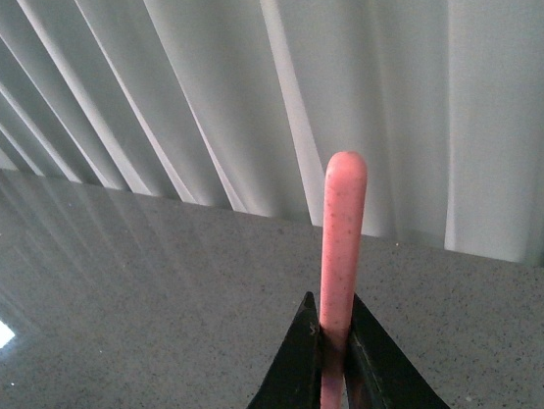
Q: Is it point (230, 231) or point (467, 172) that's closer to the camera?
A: point (467, 172)
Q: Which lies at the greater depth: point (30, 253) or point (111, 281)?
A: point (30, 253)
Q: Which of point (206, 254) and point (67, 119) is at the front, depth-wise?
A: point (206, 254)
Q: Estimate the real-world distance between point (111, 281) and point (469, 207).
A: 52.3 cm
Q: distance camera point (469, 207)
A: 41.2 cm
